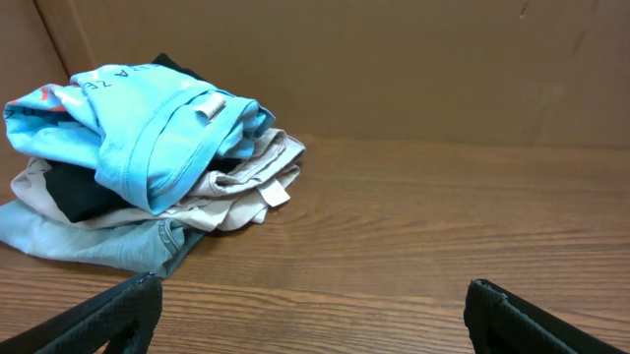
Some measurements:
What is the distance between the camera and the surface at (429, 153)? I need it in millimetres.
554 millimetres
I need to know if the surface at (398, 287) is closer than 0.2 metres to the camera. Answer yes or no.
No
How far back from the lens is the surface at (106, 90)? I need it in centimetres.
32.0 centimetres
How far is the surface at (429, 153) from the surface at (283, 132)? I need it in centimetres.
26.6 centimetres
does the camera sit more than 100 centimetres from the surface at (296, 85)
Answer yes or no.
No
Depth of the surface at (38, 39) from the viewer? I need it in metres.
0.530 metres
